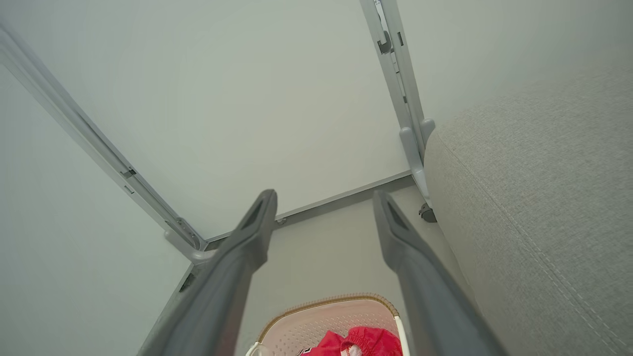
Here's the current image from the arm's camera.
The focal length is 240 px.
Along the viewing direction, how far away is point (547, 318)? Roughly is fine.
203 mm, roughly.
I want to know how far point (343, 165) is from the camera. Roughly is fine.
852 mm, roughly.
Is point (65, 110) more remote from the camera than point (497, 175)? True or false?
true
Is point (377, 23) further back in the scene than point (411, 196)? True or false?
false
